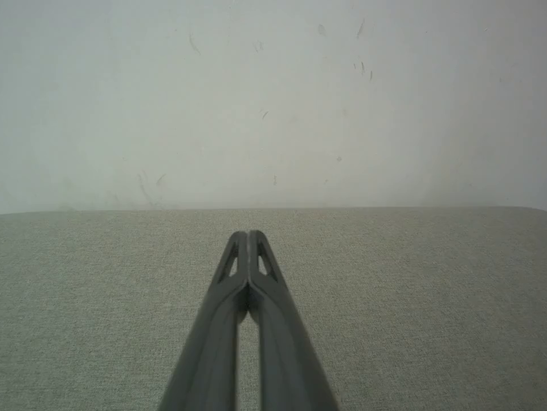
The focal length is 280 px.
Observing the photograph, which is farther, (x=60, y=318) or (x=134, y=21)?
(x=134, y=21)

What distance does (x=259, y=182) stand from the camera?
564 millimetres

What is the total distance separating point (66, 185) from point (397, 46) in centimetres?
65.1

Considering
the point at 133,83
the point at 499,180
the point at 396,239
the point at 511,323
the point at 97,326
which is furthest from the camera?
the point at 499,180

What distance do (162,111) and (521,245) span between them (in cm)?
58.3

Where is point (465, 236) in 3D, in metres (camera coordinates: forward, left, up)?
(0.405, -0.271, -0.044)

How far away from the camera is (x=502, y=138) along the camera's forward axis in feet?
1.908

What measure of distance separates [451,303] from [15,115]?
0.684 metres

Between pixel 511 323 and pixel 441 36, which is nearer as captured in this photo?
pixel 511 323

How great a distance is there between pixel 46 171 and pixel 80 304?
15.09 inches

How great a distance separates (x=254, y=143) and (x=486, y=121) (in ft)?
1.511

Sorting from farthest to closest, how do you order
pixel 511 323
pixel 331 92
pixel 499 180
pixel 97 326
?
pixel 499 180, pixel 331 92, pixel 511 323, pixel 97 326

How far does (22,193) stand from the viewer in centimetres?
50.6

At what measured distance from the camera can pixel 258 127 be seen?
50.1 cm

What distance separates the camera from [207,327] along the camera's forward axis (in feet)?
0.208

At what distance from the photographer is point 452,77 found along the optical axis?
0.500 m

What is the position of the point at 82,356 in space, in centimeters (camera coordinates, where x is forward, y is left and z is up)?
(20.5, 15.0, -11.8)

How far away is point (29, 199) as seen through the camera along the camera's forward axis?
51.4cm

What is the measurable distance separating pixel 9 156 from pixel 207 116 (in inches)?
14.79

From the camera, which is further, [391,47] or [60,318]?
[391,47]

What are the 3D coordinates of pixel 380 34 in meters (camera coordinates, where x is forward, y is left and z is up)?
(0.447, -0.172, 0.276)

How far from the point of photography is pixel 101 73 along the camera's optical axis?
41.9 cm

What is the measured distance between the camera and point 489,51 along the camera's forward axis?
1.587 ft
